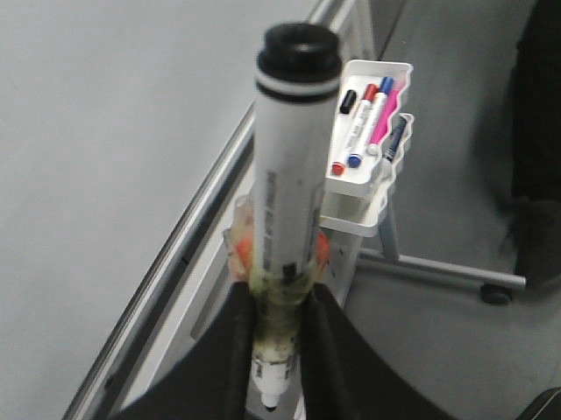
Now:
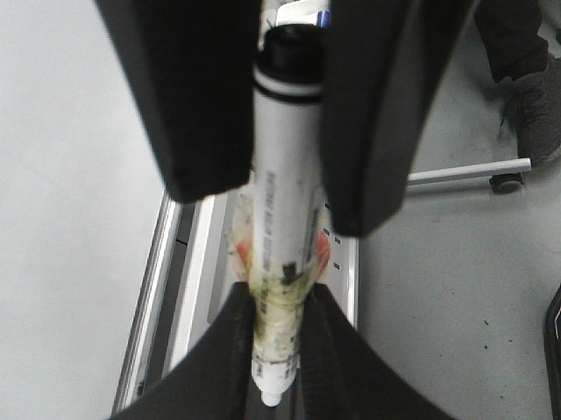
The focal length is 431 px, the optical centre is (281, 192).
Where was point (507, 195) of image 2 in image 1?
[493, 306]
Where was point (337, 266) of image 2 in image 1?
hidden
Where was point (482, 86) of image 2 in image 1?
[498, 196]
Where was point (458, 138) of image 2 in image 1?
[461, 237]
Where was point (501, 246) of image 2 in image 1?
[474, 354]
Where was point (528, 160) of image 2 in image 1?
[523, 279]
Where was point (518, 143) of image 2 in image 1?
[517, 260]
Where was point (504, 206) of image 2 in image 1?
[487, 316]
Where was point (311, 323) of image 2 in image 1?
on the gripper
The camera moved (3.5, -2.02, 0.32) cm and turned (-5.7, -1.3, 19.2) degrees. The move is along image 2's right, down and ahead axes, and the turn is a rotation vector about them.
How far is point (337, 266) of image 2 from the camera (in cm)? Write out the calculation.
Same point in image 1: hidden, so can't triangulate
Depth ≈ 64.5 cm
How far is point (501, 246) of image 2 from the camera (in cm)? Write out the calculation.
Same point in image 1: (474, 354)
Lens distortion: small
Corrected for the turn = (474, 354) rotated by (5.7, 1.3, -19.2) degrees = (516, 237)
Disparity in x = 516 − 501 = 15 px
Pixels from centre = 516 − 281 = 235 px
Depth = (focal length × move right − pixels from centre × move ahead) / disparity = (431 × 3.5 − 235 × 0.32) / 15 = (1508.5 − 75.2) / 15 = 1433.3 / 15 = 95.6 cm
